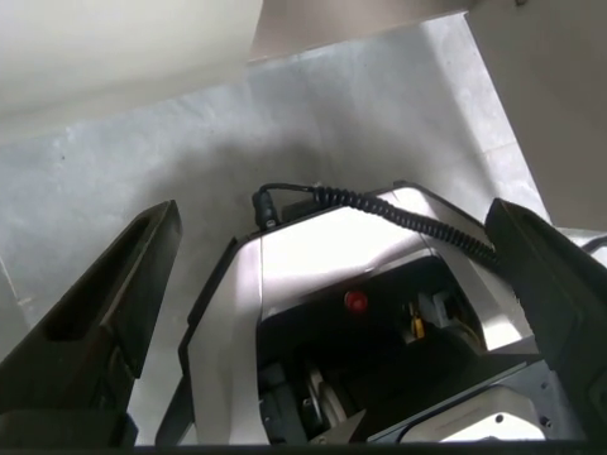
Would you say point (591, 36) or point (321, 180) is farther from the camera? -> point (321, 180)
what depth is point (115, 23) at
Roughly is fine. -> 12 inches
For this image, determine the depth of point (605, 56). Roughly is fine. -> 19 inches
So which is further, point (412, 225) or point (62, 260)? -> point (62, 260)
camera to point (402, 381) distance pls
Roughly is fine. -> 15 inches
